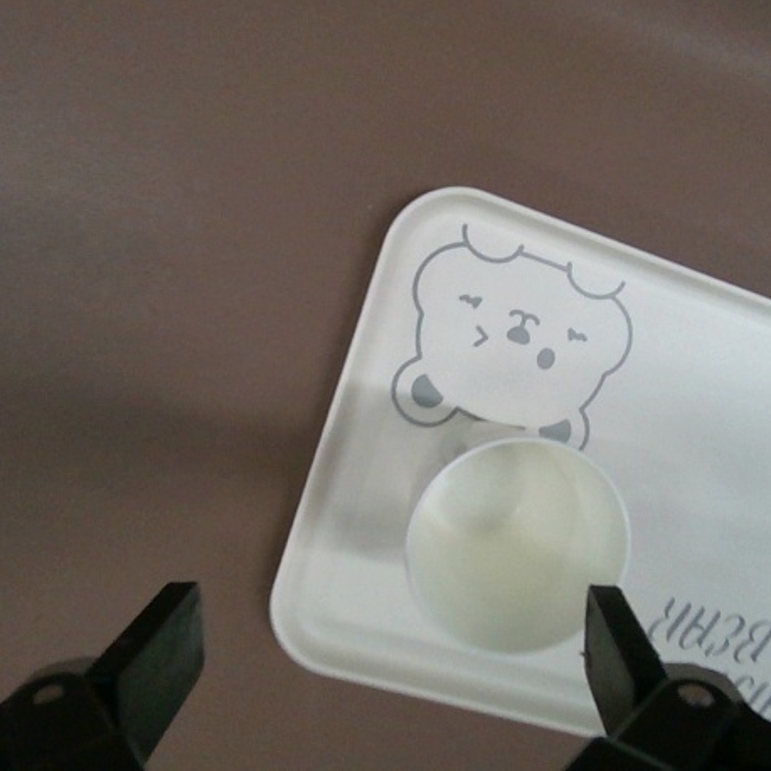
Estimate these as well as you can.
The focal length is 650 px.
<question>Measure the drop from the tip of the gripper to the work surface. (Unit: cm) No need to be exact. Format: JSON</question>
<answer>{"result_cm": 13}</answer>
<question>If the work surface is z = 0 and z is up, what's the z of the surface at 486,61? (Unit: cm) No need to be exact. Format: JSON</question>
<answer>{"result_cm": 0}</answer>
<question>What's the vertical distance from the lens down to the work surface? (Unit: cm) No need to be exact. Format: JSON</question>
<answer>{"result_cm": 29}</answer>
